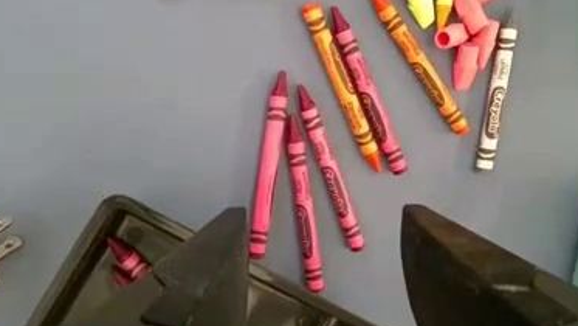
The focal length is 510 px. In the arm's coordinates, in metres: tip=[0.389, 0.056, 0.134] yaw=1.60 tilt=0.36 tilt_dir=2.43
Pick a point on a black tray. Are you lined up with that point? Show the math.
Black tray: pixel (138, 286)
Spot straight below the gripper: (225, 164)
Gap right in the image ≈ -0.038 m
Gap up in the image ≈ 0.003 m
Image right, in the arm's axes = (cos(yaw), sin(yaw)) = (cos(1.60), sin(1.60)) = (-0.029, 1.000)
Image up, in the arm's axes = (-sin(yaw), cos(yaw)) = (-1.000, -0.029)
Move = gap right * image right + gap up * image up = -0.038 * (-0.029, 1.000) + 0.003 * (-1.000, -0.029) = (-0.002, -0.038) m
Target = tip + move = (0.389, 0.056) + (-0.002, -0.038) = (0.387, 0.018) m
Distance to move = sqrt((-0.002)^2 + (-0.038)^2) = 0.038 m
Lined up (within 0.02 m)? 0.038 >= 0.02, so no
